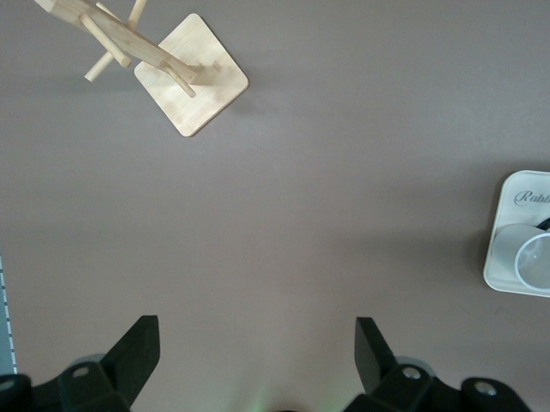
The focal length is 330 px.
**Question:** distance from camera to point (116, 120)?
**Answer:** ~653 mm

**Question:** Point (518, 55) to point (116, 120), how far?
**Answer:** ~730 mm

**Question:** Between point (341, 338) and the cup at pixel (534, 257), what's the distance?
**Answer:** ~380 mm

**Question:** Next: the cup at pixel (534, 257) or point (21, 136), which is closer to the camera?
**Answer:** The cup at pixel (534, 257)

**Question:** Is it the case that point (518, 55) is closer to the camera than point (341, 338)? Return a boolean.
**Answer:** True

